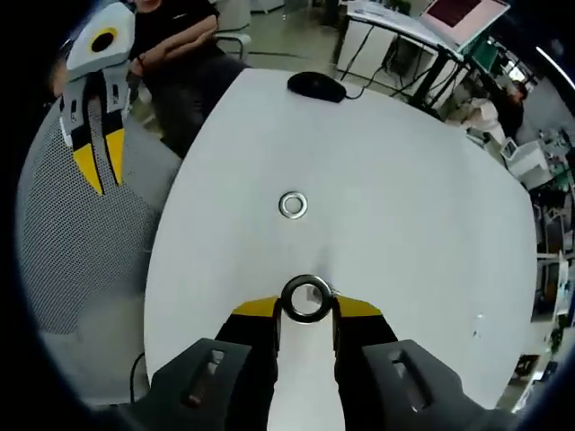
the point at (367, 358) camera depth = 4.8 centimeters
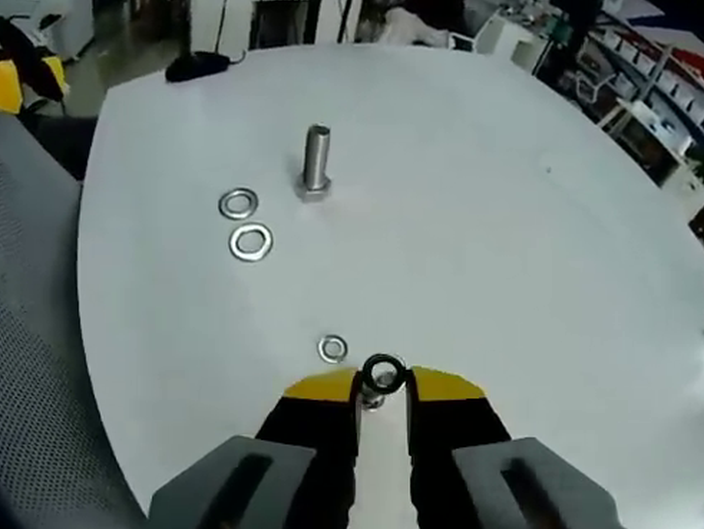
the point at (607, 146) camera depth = 58.9 centimeters
